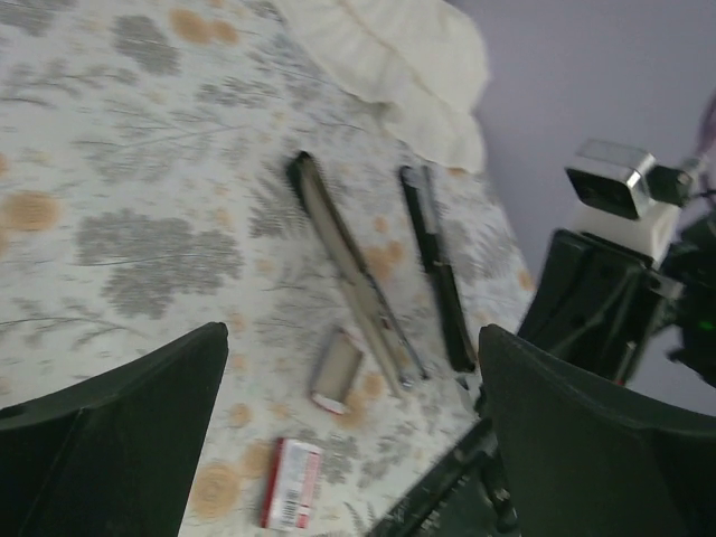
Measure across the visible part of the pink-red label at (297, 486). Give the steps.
True size ~ 4.1 cm
Opposite edges: (268, 481), (315, 490)
Apparent size = sqrt((315 - 268)**2 + (490 - 481)**2) = 48 px
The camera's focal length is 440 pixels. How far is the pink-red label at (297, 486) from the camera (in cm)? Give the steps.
Depth = focal length * true size / apparent size = 440 * 4.1 / 48 = 37.6 cm
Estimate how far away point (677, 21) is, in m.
0.628
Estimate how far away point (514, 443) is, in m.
0.114
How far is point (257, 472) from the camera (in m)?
0.352
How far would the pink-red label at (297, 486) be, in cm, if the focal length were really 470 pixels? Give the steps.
Depth = focal length * true size / apparent size = 470 * 4.1 / 48 = 40.1 cm
